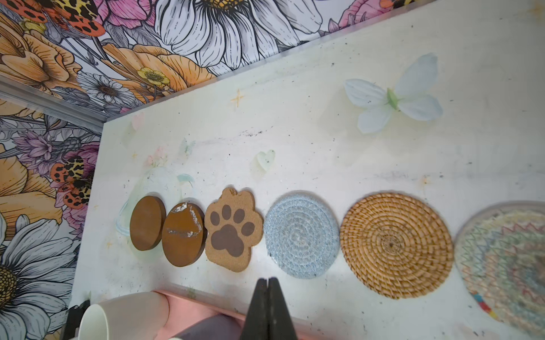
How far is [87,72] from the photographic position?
0.442 m

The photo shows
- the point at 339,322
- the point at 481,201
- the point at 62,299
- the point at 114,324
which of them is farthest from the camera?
the point at 62,299

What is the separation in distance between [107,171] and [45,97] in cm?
24.3

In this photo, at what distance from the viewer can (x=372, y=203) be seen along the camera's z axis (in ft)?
0.761

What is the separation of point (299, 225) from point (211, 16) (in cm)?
33.8

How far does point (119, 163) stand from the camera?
527mm

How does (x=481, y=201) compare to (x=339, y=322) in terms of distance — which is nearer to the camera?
(x=481, y=201)

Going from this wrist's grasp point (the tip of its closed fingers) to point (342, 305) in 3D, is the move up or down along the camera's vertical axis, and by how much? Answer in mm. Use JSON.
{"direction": "down", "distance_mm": 93}

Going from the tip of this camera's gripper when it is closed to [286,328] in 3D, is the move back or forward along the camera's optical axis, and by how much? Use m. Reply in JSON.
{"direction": "back", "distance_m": 0.032}

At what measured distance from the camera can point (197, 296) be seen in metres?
0.328

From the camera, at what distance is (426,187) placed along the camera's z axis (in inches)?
8.43

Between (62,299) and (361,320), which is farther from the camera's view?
(62,299)

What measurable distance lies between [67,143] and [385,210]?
0.829 metres

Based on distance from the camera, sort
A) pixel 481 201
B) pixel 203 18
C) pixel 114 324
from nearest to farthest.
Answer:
1. pixel 481 201
2. pixel 114 324
3. pixel 203 18

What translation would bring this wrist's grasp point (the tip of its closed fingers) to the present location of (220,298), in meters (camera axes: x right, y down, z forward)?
(-0.076, 0.131, 0.212)

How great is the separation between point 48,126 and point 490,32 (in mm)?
931

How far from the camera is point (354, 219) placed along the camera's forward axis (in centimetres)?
23.8

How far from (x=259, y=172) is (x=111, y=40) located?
1.196 ft

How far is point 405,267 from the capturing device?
20.8cm

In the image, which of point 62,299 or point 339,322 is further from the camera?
point 62,299

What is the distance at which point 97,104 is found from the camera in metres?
0.568

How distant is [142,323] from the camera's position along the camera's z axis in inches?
11.61

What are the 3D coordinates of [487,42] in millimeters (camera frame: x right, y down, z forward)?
(245, -141, 212)

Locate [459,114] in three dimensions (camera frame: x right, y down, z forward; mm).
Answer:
(214, -66, 212)

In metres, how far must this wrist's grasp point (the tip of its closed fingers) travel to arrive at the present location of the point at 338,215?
0.180

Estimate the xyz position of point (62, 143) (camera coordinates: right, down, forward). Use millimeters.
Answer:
(-606, -95, 564)

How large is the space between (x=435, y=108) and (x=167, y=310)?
493mm
